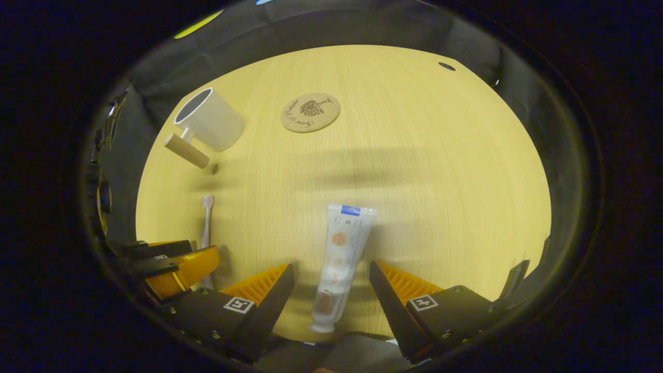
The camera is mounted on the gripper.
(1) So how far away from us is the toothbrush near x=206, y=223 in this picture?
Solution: Around 18.0 cm.
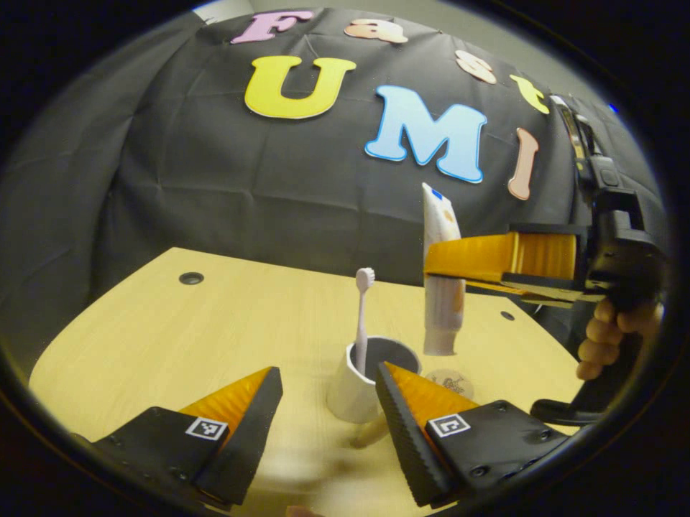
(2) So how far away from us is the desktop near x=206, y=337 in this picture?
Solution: Around 30.9 cm.
